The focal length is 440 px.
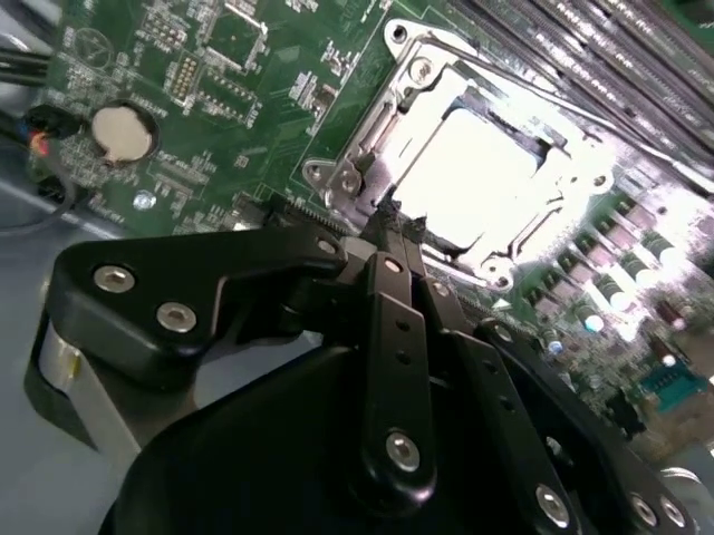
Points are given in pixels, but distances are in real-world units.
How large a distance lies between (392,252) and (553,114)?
0.268ft

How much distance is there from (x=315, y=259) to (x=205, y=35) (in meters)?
0.093

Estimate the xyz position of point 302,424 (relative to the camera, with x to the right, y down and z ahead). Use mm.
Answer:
(-8, 25, 69)

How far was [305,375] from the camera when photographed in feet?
0.257

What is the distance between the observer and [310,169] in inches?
6.64

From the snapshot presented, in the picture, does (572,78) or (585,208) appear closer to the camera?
(572,78)

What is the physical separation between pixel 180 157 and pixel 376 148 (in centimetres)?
7.4

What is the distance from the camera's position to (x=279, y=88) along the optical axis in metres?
0.154

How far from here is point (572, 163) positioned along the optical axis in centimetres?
16.1

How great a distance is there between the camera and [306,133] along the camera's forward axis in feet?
0.529

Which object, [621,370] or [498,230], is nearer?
[498,230]

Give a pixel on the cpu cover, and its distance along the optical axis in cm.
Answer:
[364, 151], 15.8 cm

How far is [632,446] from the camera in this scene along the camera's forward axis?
8.37 inches

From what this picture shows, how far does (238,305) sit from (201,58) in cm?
10.1

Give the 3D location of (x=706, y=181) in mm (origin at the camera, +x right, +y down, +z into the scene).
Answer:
(132, -32, 165)

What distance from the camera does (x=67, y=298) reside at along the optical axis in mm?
67

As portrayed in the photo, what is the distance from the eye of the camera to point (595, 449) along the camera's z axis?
86mm

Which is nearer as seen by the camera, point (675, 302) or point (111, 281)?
point (111, 281)
